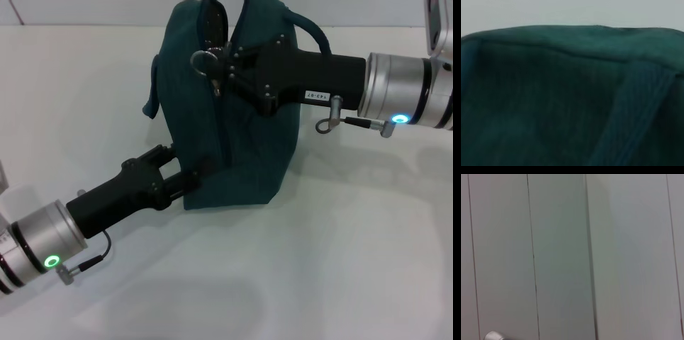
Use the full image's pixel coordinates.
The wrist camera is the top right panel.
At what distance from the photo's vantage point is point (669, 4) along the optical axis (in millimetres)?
634

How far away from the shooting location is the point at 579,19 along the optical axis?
1.785ft

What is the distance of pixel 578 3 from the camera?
53.5 cm

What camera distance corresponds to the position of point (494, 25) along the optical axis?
477mm

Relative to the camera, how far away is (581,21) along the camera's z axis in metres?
0.545
